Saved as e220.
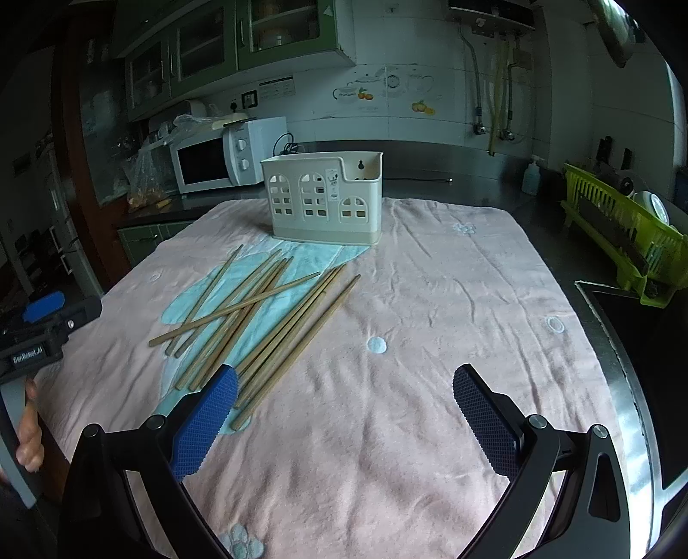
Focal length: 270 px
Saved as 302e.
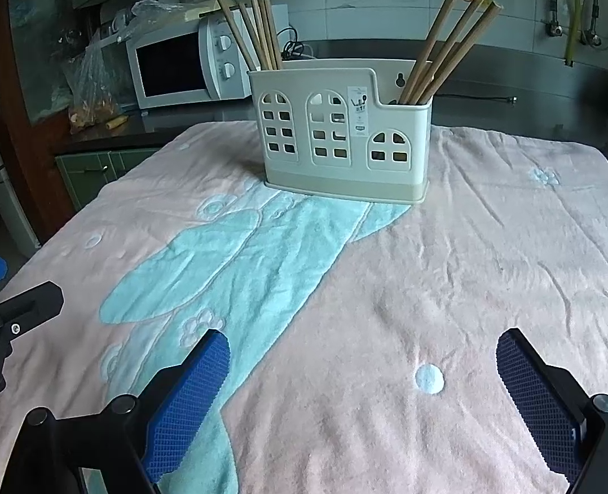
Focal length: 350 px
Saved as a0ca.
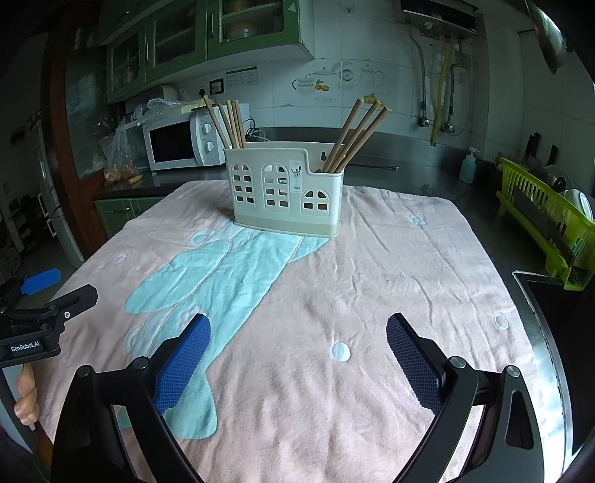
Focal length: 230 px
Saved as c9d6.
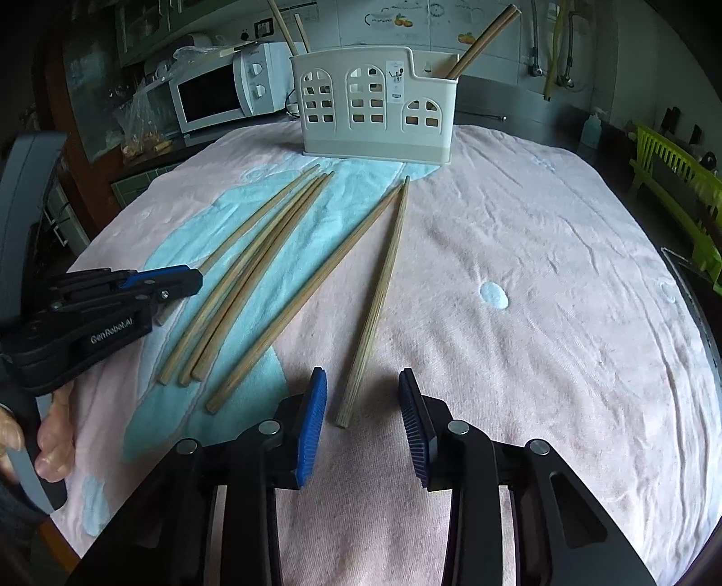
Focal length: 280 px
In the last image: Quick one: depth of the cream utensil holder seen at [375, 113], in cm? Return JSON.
{"estimate_cm": 25.8}
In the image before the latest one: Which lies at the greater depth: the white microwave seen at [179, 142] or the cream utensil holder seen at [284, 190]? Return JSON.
{"estimate": "white microwave"}
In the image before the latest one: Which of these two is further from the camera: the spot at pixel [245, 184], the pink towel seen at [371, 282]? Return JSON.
{"estimate": "spot at pixel [245, 184]"}
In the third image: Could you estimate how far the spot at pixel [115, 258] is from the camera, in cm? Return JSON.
{"estimate_cm": 33.7}
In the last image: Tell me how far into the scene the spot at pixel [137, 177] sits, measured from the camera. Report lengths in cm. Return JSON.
{"estimate_cm": 69.5}
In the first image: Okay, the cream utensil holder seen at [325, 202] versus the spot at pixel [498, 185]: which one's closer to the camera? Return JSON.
{"estimate": "cream utensil holder seen at [325, 202]"}
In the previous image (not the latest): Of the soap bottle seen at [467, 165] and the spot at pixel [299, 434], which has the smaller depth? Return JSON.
{"estimate": "spot at pixel [299, 434]"}
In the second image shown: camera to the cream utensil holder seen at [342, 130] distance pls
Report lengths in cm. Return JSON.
{"estimate_cm": 33.1}
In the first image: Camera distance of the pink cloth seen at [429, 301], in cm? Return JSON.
{"estimate_cm": 30.4}
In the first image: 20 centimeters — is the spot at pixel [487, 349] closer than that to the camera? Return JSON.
{"estimate": false}
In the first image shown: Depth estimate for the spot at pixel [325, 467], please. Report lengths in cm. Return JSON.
{"estimate_cm": 16.3}
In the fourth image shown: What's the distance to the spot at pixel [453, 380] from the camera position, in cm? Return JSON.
{"estimate_cm": 12.6}
